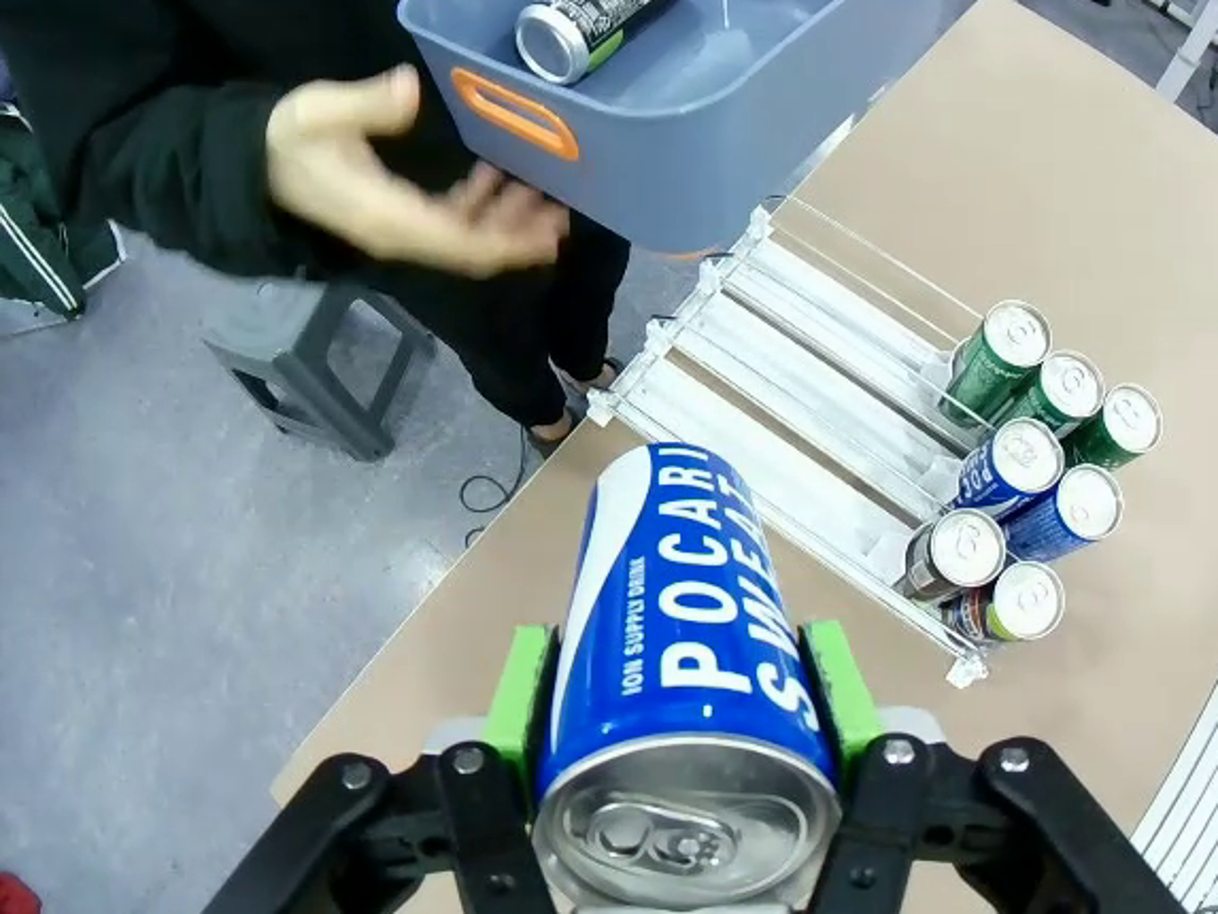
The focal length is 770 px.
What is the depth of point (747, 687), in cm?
11.8
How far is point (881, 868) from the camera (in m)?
0.087
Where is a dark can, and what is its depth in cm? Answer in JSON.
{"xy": [587, 13], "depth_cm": 36.9}
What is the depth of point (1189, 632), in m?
0.560
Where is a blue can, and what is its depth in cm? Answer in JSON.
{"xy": [687, 798], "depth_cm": 11.0}
